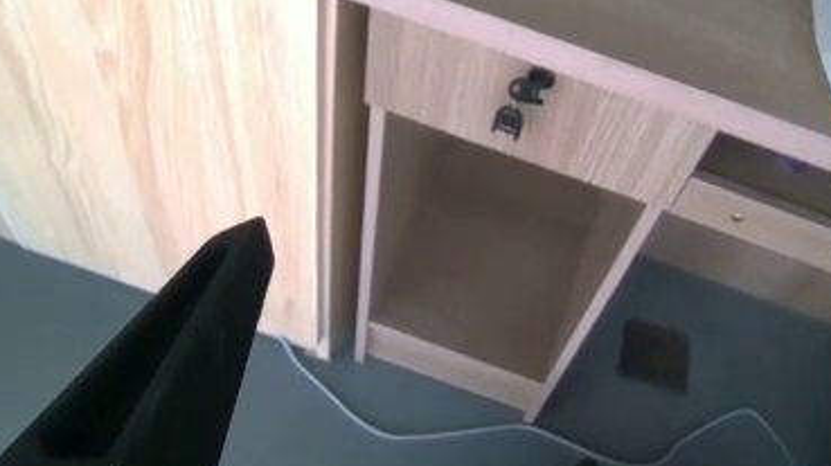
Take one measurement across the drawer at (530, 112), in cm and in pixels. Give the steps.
True size ≈ 27.1 cm
Endpoints: (367, 55), (692, 170)
Apparent size = √((692 − 367)² + (170 − 55)²) = 345 px
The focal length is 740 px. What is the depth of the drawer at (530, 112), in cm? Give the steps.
Distance = focal length × true size / apparent size = 740 × 27.1 / 345 = 58.1 cm
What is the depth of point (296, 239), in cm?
77.5
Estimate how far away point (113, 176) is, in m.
0.77
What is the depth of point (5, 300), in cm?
97.1
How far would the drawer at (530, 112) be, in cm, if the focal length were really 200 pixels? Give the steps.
Distance = focal length × true size / apparent size = 200 × 27.1 / 345 = 15.7 cm
